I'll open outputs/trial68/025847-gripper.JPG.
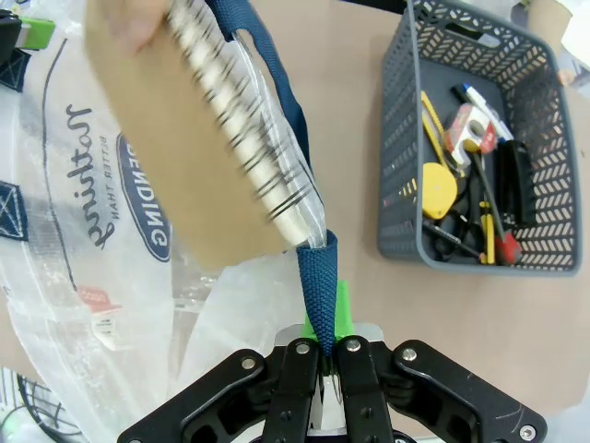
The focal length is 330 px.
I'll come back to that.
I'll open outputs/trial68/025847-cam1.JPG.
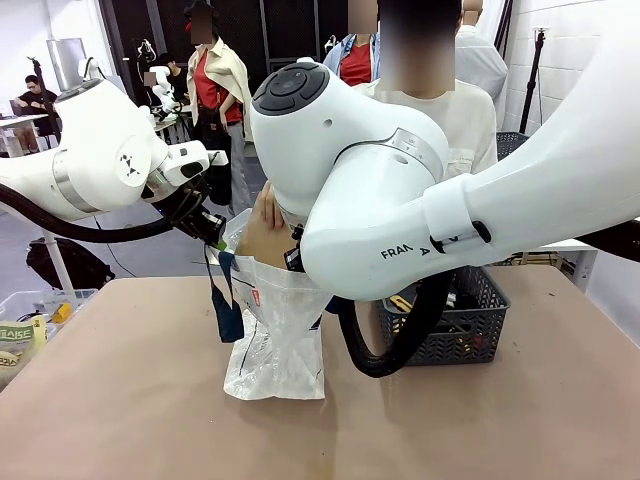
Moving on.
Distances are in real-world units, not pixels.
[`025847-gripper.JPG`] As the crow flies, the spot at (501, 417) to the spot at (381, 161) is 32.6 cm.
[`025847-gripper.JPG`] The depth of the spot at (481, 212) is 35.3 cm.
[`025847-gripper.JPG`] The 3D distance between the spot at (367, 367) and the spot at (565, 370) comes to 53.1 cm.
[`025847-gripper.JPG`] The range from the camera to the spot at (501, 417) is 6.6 cm.
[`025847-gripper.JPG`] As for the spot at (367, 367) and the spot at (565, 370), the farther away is the spot at (565, 370).
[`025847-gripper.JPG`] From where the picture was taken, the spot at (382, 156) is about 36.8 cm away.
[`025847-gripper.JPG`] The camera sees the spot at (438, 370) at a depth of 8.9 cm.
